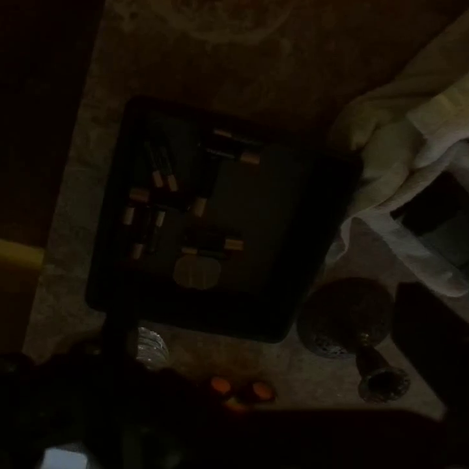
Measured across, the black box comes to 6.9 in.
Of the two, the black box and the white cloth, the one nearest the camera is the white cloth.
